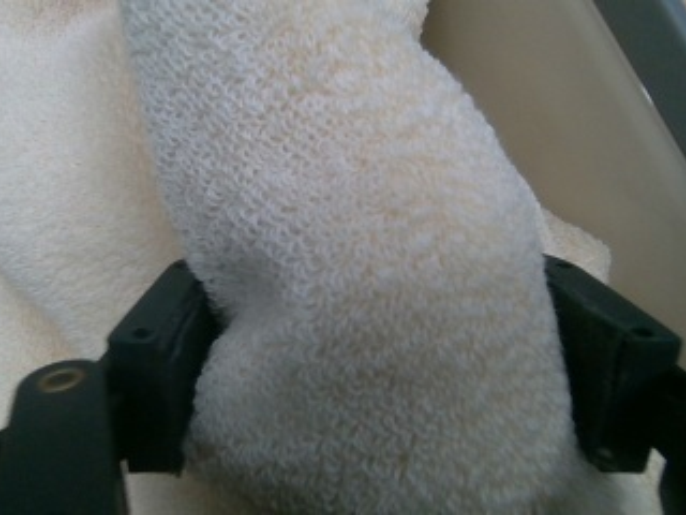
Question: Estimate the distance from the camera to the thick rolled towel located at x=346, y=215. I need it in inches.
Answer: ~2.8 inches.

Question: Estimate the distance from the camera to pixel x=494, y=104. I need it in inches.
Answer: ~5.7 inches.

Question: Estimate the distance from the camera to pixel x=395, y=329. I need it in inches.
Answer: ~2.7 inches.

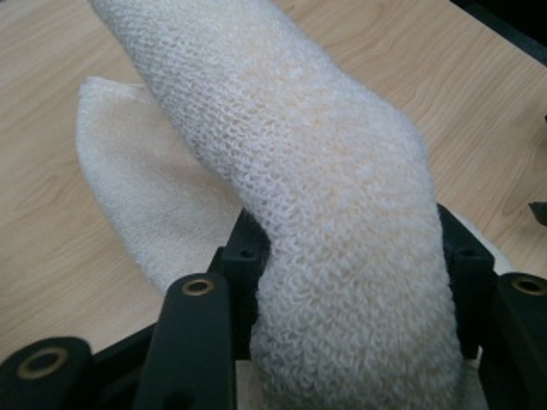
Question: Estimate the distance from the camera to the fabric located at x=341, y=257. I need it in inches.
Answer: ~2.9 inches.

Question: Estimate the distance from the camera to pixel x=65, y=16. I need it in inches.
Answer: ~14.1 inches.

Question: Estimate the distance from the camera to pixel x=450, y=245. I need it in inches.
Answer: ~3.1 inches.

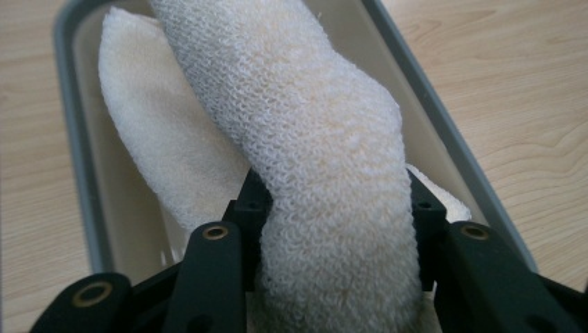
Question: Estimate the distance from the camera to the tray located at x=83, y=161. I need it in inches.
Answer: ~5.6 inches.

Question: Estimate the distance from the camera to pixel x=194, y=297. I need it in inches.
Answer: ~2.1 inches.

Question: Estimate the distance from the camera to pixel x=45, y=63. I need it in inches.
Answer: ~10.2 inches.

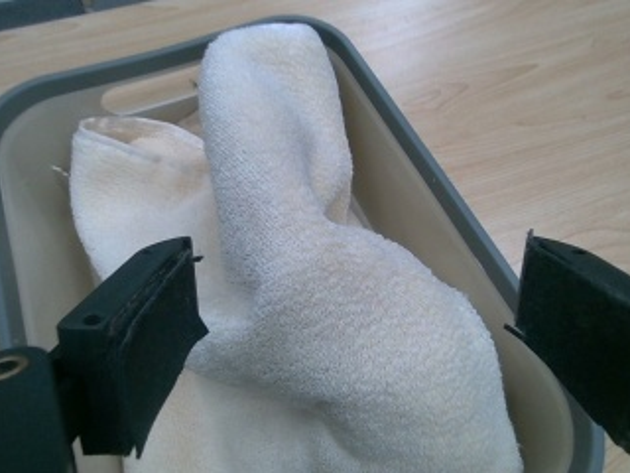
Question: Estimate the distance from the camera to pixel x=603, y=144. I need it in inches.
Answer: ~13.0 inches.

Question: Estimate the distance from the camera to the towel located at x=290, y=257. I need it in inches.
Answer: ~5.3 inches.

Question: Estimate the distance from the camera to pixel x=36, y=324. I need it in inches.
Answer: ~6.8 inches.

